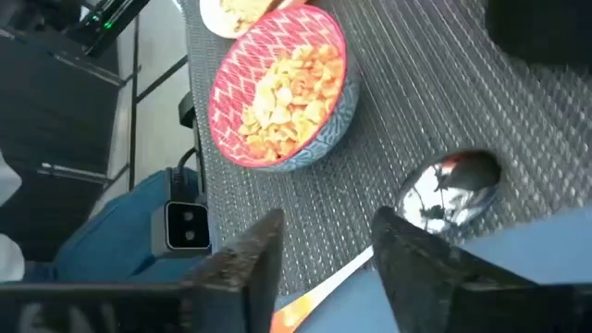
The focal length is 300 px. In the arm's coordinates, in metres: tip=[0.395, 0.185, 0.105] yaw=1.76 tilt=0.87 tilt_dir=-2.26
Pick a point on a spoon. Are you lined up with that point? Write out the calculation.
Spoon: at (449, 189)
Going straight down, the gripper lands at: (407, 232)
Offset right in the picture ~ 0.027 m
Offset up in the picture ~ 0.023 m
Picture right, in the arm's axes = (cos(yaw), sin(yaw)) = (cos(1.76), sin(1.76)) = (-0.188, 0.982)
Picture up, in the arm's axes = (-sin(yaw), cos(yaw)) = (-0.982, -0.188)
Move = offset right * picture right + offset up * picture up = 0.027 * (-0.188, 0.982) + 0.023 * (-0.982, -0.188) = (-0.028, 0.022) m
Goal = tip + move = (0.395, 0.185) + (-0.028, 0.022) = (0.367, 0.207) m
Distance to move = sqrt((-0.028)**2 + 0.022**2) = 0.036 m
Lined up (within 0.02 m)? 0.036 >= 0.02, so no
